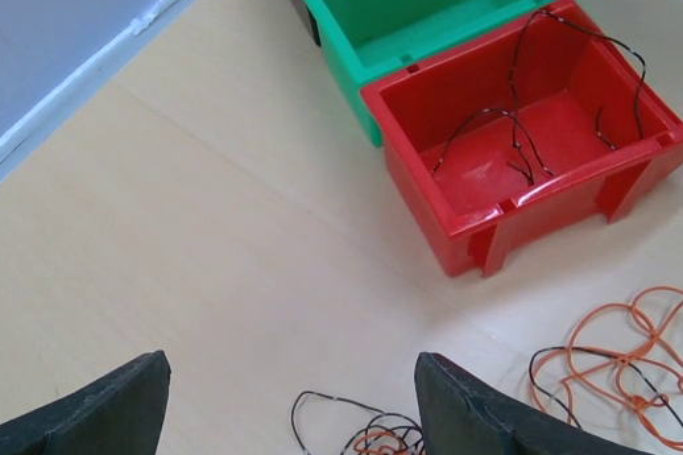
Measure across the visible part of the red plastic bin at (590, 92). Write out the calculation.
Real span ≈ 12.7 cm
Edges: (495, 31), (577, 220)
Span in the image = sqrt((577 - 495)^2 + (220 - 31)^2) = 206 px
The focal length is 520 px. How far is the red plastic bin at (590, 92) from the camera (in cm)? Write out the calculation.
Depth = focal length * real span / span in the image = 520 * 12.7 / 206 = 32.1 cm
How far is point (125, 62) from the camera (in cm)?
49.1
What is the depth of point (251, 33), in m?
0.465
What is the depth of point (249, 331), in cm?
35.6
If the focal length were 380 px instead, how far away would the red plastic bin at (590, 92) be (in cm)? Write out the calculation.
Depth = focal length * real span / span in the image = 380 * 12.7 / 206 = 23.4 cm
